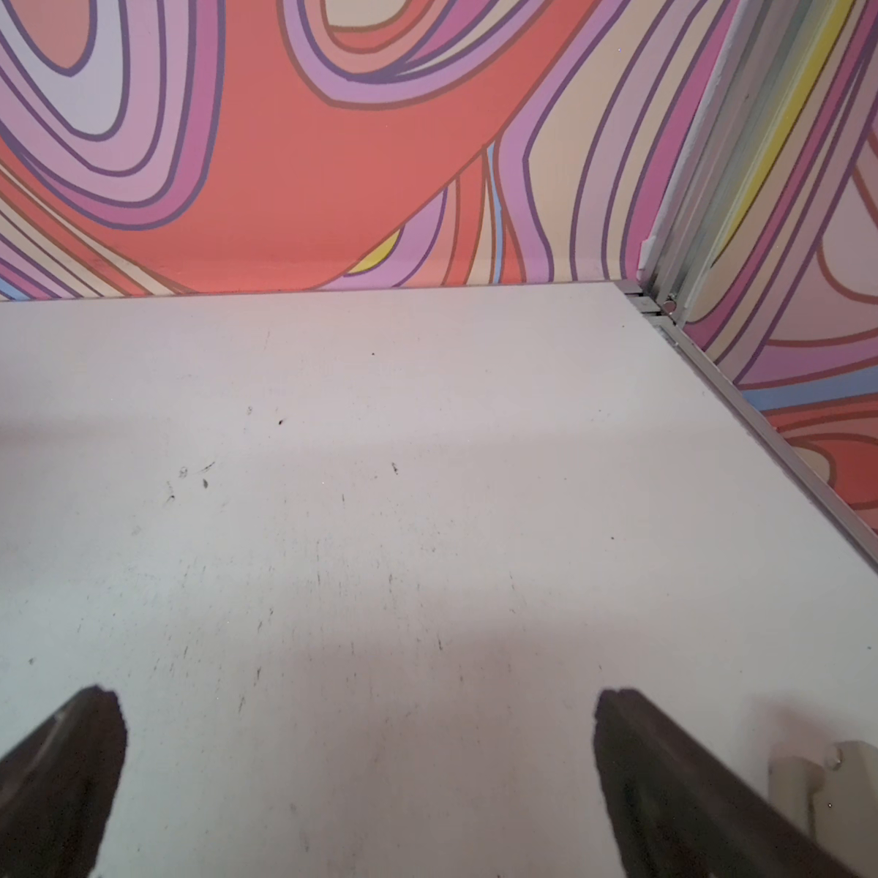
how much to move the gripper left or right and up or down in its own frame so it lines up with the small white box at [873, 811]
0.130 m to the right, 0.049 m down

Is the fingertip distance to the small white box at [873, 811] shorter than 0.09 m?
no

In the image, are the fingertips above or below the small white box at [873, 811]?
above

